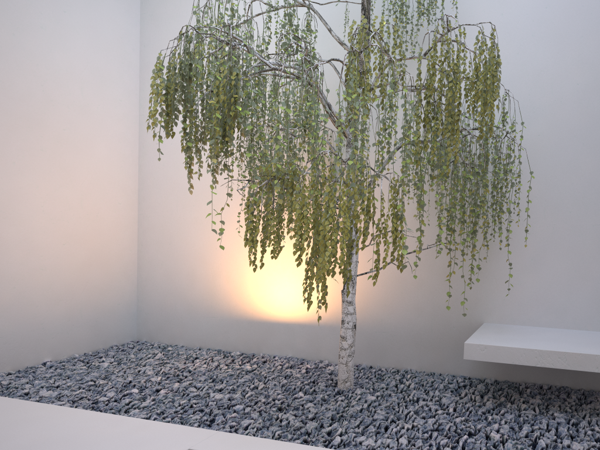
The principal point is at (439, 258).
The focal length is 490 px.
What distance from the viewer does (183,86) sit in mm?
2344

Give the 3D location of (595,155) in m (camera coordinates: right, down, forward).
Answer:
(1.06, -0.71, 3.38)

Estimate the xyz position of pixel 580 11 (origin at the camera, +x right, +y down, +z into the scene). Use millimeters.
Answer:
(937, -1688, 3369)

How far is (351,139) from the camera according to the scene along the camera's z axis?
3.21 m

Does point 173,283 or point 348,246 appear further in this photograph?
point 173,283

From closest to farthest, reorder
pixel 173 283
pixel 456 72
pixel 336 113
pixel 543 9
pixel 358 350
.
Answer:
pixel 336 113, pixel 456 72, pixel 543 9, pixel 358 350, pixel 173 283

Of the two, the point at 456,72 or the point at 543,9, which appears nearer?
the point at 456,72

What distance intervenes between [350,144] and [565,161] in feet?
4.85

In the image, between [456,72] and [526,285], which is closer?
[456,72]

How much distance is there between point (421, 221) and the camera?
103 inches

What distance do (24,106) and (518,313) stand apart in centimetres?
383

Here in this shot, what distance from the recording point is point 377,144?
7.73 feet

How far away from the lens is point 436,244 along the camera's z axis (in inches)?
146

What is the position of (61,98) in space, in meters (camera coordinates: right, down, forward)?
(-2.88, -1.21, 3.72)

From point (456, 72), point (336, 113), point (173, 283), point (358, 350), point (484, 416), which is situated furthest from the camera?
point (173, 283)

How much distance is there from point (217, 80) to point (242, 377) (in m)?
2.11

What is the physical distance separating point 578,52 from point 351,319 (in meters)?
2.37

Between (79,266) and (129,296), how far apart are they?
0.55 meters

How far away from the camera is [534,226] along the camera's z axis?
138 inches

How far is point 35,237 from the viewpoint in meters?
3.61

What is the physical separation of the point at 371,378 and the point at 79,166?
2887 mm

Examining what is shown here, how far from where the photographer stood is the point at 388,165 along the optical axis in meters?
3.79

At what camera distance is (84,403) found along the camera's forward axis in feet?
9.61
